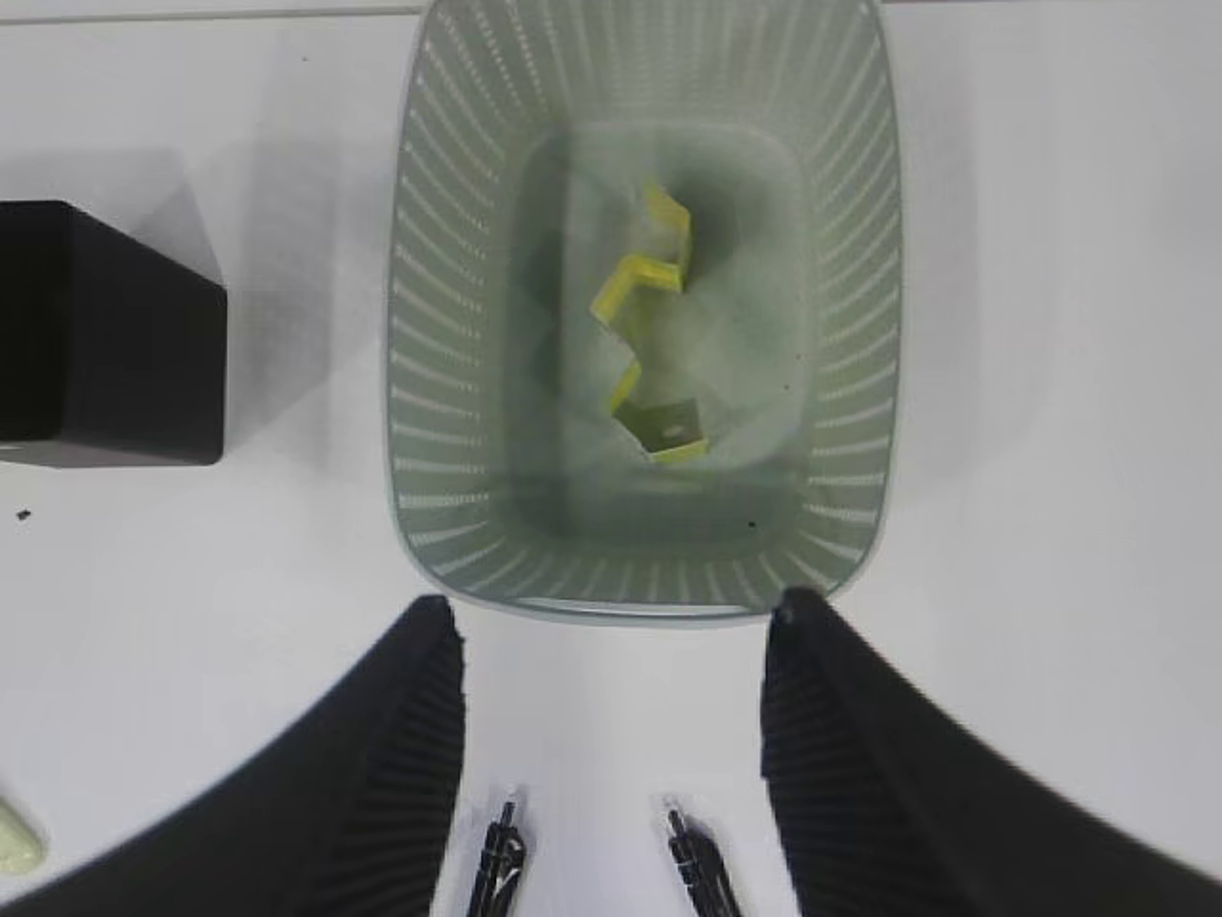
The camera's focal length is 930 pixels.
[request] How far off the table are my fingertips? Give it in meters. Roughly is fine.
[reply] 0.25 meters
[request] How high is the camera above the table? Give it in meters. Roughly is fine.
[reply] 0.37 meters
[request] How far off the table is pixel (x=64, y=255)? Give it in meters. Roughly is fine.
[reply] 0.10 meters
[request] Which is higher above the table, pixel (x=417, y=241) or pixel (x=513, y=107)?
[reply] pixel (x=417, y=241)
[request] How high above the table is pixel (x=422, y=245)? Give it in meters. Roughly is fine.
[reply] 0.07 meters
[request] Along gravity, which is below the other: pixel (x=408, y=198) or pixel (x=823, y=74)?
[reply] pixel (x=823, y=74)
